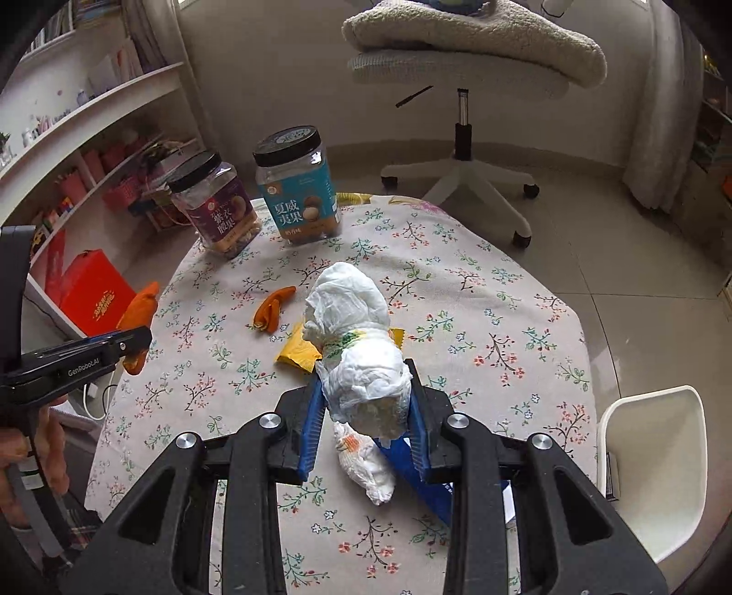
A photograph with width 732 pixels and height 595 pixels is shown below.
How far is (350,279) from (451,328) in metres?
0.204

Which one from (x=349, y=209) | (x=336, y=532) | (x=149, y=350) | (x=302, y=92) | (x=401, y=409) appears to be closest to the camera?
(x=401, y=409)

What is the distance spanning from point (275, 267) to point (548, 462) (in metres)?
0.394

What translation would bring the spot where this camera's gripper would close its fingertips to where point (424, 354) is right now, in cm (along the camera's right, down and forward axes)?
(5.8, 1.9, 14.8)

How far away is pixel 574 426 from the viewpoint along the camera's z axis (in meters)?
0.195

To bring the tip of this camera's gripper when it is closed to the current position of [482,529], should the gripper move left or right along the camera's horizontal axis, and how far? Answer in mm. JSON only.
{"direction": "right", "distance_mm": 22}

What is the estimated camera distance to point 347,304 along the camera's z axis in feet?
0.380

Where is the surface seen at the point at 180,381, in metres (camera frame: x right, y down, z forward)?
(-0.238, 0.105, 0.293)

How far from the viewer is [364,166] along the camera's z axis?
112.6 cm

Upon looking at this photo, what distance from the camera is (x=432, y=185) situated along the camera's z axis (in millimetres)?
942

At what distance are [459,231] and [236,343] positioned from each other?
35.5 centimetres

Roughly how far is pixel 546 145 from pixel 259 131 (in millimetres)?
1327

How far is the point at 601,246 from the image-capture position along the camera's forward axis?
2.201 ft

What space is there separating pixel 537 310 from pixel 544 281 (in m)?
0.437

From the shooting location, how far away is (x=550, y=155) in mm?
957

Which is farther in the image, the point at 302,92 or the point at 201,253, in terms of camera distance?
the point at 302,92

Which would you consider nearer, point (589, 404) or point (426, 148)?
point (589, 404)

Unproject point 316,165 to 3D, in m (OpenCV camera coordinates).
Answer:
(-0.063, -0.168, 0.325)

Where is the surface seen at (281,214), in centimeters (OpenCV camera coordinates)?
(-11.9, -11.7, 37.0)

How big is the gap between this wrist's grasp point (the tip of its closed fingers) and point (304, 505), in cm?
17.0

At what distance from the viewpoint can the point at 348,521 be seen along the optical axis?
0.184m

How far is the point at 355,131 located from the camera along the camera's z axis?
1.085 m

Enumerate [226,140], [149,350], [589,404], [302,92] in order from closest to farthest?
[589,404] → [149,350] → [302,92] → [226,140]

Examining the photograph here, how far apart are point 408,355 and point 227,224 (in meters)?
0.332

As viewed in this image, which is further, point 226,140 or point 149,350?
point 226,140

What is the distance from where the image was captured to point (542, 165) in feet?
3.300

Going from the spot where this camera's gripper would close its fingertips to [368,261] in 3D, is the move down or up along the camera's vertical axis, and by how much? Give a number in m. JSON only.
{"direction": "up", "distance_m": 0.085}
